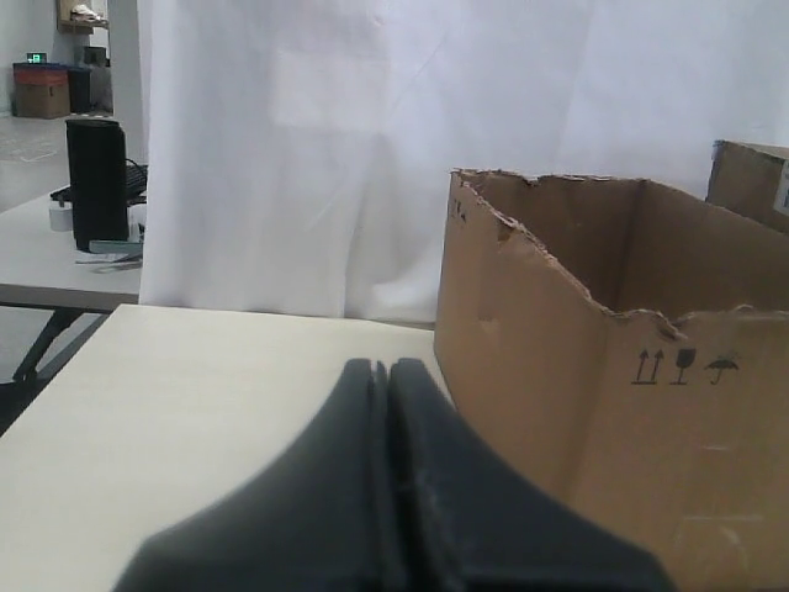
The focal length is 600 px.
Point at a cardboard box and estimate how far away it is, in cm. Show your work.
Pixel: (748, 179)
Opposite edges: (747, 216), (755, 145)
Apparent span = √((755 − 747)² + (216 − 145)²) = 71 px
Physical span ≈ 5.9 cm
Distance = focal length × physical span ÷ apparent span = 600 × 5.9 ÷ 71 = 49.9 cm
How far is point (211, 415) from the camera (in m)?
0.49
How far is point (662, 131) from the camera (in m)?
0.65
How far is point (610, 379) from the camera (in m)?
0.30
